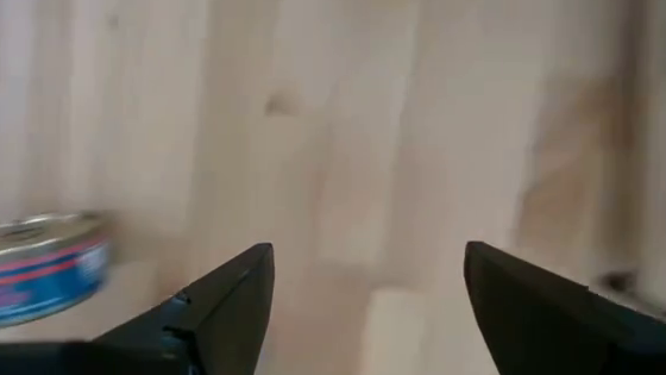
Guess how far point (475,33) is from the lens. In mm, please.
Approximately 269 millimetres.
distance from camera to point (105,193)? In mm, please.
The depth is 275 millimetres.
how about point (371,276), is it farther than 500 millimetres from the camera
Nope
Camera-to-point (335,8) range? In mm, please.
That's 267 millimetres.
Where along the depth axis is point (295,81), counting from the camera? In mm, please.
Somewhere near 270 millimetres.
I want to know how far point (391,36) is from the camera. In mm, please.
Close to 269 millimetres.
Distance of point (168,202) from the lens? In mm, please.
Roughly 276 millimetres.
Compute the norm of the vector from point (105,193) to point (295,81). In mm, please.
It's about 159 millimetres.
